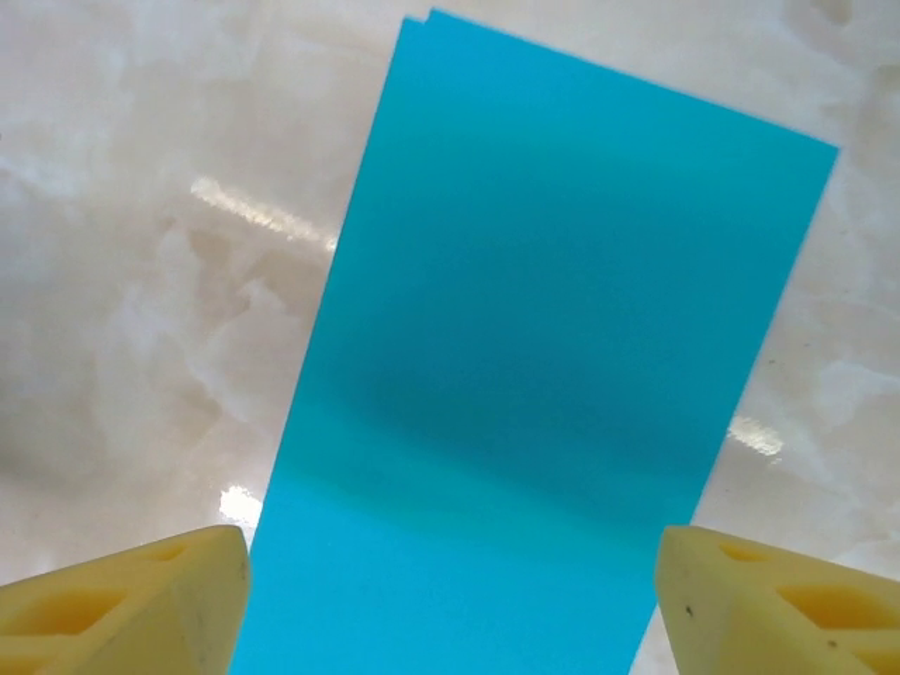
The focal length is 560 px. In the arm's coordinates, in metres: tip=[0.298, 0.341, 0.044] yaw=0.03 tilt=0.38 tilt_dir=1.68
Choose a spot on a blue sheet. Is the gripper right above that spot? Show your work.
Blue sheet: at (573, 235)
Spot straight below the gripper: (458, 483)
Gap right in the picture ≈ 0.026 m
Gap up in the picture ≈ 0.056 m
Picture right, in the arm's axes = (cos(yaw), sin(yaw)) = (cos(0.03), sin(0.03)) = (1.000, 0.030)
Picture up, in the arm's axes = (-sin(yaw), cos(yaw)) = (-0.030, 1.000)
Move = gap right × picture right + gap up × picture up = 0.026 × (1.000, 0.030) + 0.056 × (-0.030, 1.000) = (0.024, 0.057) m
Goal = tip + move = (0.298, 0.341) + (0.024, 0.057) = (0.322, 0.398) m
Length of the move = √(0.024² + 0.057²) = 0.062 m
Lined up (within 0.02 m)? 0.062 ≥ 0.02, so no
